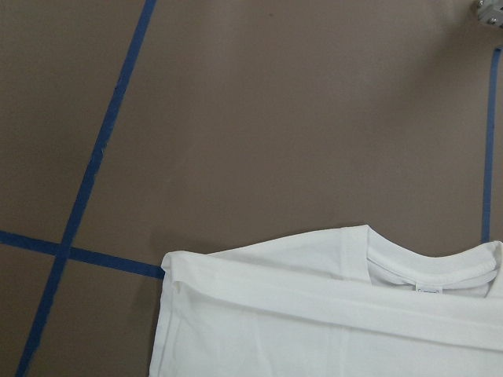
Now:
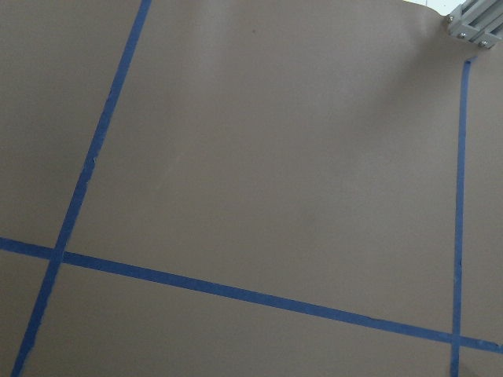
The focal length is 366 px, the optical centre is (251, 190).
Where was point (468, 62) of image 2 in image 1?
[498, 50]
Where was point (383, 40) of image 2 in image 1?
[408, 25]
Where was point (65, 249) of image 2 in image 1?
[72, 244]
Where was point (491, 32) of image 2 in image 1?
out of view
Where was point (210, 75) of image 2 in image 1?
[224, 62]
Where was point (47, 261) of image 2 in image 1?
[53, 256]
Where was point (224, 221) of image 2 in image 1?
[237, 217]
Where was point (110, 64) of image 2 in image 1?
[119, 50]
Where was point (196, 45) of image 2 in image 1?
[210, 30]
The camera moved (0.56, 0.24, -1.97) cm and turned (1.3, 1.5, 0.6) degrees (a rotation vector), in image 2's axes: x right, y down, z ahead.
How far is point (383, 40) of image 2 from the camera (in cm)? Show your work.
Same point in image 1: (408, 25)
Lens distortion: small
Corrected for the turn = (408, 25) rotated by (-1.3, -1.5, -0.6) degrees = (394, 35)
Parallax in x = 394 − 383 = 11 px
Pixels from centre = 394 − 251 = 143 px
Depth = (focal length × move right − pixels from centre × move ahead) ÷ parallax = (366 × 0.56 − 143 × (-1.97)) ÷ 11 = (204.96 − (-281.71)) ÷ 11 = 486.67 ÷ 11 = 44.2 cm
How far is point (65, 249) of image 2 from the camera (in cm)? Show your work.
Same point in image 1: (72, 244)
Lens distortion: small
Corrected for the turn = (72, 244) rotated by (-1.3, -1.5, -0.6) degrees = (60, 255)
Parallax in y = 255 − 249 = 6 px, too small to triangulate
Estimated depth ≈ 31.9 cm
